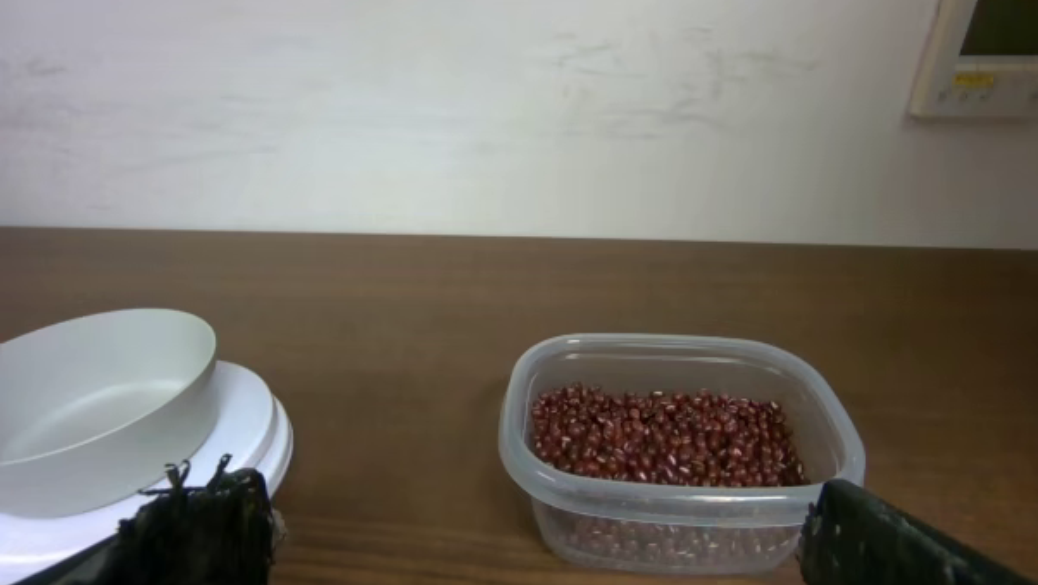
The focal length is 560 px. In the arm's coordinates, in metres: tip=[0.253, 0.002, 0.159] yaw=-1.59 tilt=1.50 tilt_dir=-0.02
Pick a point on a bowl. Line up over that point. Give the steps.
Bowl: pixel (93, 409)
Going straight down, the gripper lands: below the picture
Gap right in the picture ≈ -0.254 m
Gap up in the picture ≈ 0.171 m
Picture right, in the arm's axes = (cos(yaw), sin(yaw)) = (cos(-1.59), sin(-1.59)) = (-0.019, -1.000)
Picture up, in the arm's axes = (-sin(yaw), cos(yaw)) = (1.000, -0.019)
Move = gap right × picture right + gap up × picture up = -0.254 × (-0.019, -1.000) + 0.171 × (1.000, -0.019) = (0.176, 0.251) m
Goal = tip + move = (0.253, 0.002) + (0.176, 0.251) = (0.429, 0.253) m
Length of the move = √(0.176² + 0.251²) = 0.307 m
Lined up to begin with (within 0.02 m)? 0.307 ≥ 0.02, so no
